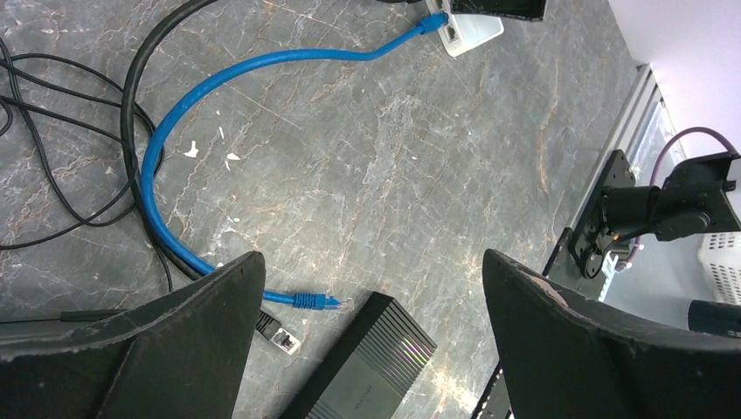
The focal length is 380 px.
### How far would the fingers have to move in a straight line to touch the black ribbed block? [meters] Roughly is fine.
About 0.17 metres.

